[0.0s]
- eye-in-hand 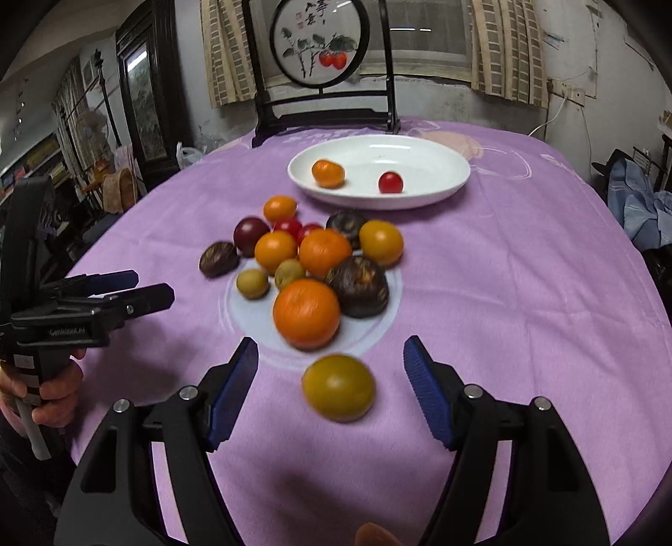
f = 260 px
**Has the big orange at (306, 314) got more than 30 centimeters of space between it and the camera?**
nope

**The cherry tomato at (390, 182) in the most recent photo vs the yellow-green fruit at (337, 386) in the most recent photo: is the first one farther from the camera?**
yep

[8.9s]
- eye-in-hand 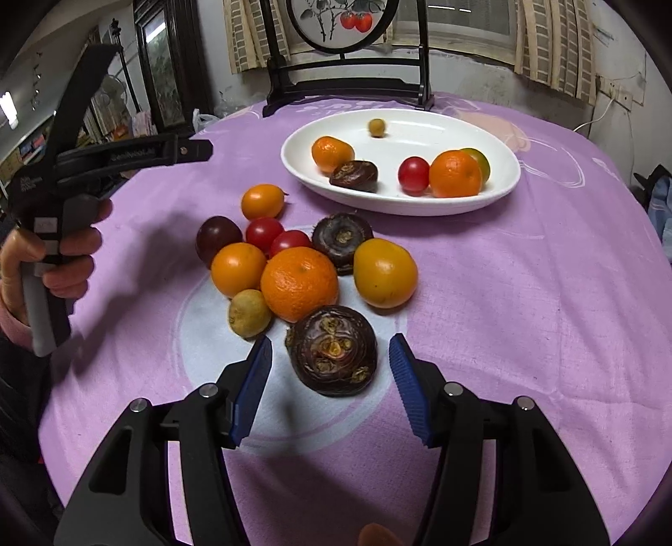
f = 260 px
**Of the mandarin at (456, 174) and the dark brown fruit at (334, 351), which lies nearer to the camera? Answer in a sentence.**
In the comparison between the mandarin at (456, 174) and the dark brown fruit at (334, 351), the closer to the camera is the dark brown fruit.

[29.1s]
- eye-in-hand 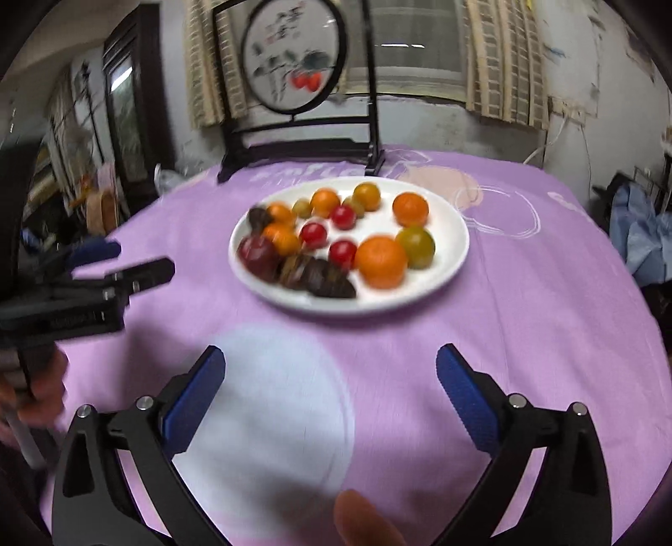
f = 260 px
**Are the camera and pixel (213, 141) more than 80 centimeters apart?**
yep

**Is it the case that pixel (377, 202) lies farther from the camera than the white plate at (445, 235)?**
yep

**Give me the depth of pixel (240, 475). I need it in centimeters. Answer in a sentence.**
The distance between the lens and pixel (240, 475) is 12.0 centimeters.

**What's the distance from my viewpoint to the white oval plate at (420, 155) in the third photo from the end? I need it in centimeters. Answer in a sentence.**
The white oval plate at (420, 155) in the third photo from the end lies at roughly 38.2 centimeters from the camera.

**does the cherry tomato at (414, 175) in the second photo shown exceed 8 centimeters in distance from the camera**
yep

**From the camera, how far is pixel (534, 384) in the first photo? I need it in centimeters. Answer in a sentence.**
Judging by eye, pixel (534, 384) in the first photo is 12.1 centimeters from the camera.

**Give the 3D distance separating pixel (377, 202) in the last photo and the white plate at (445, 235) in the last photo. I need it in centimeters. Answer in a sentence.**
The real-world distance between pixel (377, 202) in the last photo and the white plate at (445, 235) in the last photo is approximately 10.5 centimeters.

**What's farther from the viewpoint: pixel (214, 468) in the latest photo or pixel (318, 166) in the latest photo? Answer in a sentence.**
Looking at pixel (214, 468) in the latest photo and pixel (318, 166) in the latest photo, the one further back is pixel (318, 166) in the latest photo.

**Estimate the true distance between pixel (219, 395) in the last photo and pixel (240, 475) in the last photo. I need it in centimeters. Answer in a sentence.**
A string stretched from pixel (219, 395) in the last photo to pixel (240, 475) in the last photo would measure 6.5 centimeters.

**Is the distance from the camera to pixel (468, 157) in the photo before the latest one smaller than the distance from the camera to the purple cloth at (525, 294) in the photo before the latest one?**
nope

